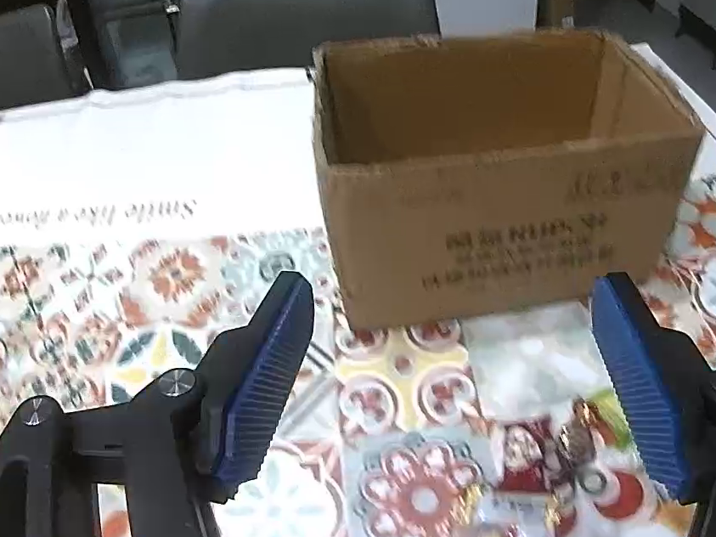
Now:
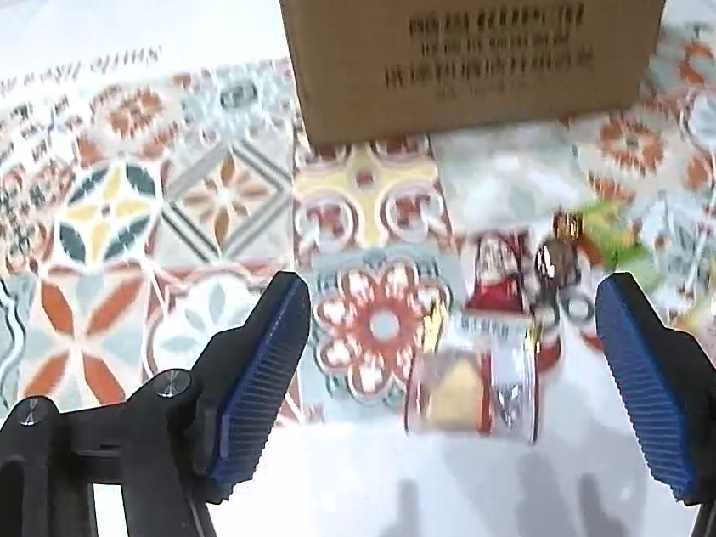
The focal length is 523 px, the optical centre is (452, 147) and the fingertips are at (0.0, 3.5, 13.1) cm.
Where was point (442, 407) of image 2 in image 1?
out of view
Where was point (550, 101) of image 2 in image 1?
[573, 286]
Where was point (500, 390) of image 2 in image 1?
out of view
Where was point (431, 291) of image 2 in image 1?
[465, 471]
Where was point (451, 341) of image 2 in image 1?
[483, 517]
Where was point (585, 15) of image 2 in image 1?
[608, 221]
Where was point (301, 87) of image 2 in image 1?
[344, 284]
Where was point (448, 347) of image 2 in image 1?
[480, 521]
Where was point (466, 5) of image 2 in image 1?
[499, 224]
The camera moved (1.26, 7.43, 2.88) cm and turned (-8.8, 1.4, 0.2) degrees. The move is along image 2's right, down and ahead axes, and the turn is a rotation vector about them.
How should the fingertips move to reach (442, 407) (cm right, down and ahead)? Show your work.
Same point in image 1: out of view, so can't triangulate
Depth ≈ 21.9 cm
Right of the camera ≈ -0.5 cm
Down from the camera ≈ 11.9 cm
From the fingertips = (right, down, depth) - fingertips = (-0.5, 11.9, 21.9) - (0.0, 3.5, 13.1) = (-0.5, 8.4, 8.8) cm
Between the fingers? no
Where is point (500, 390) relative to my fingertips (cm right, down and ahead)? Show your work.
Same point in image 1: out of view, so can't triangulate
Depth ≈ 22.3 cm
Right of the camera ≈ 2.2 cm
Down from the camera ≈ 11.2 cm
From the fingertips = (right, down, depth) - fingertips = (2.2, 11.2, 22.3) - (0.0, 3.5, 13.1) = (2.2, 7.7, 9.2) cm
Between the fingers? no
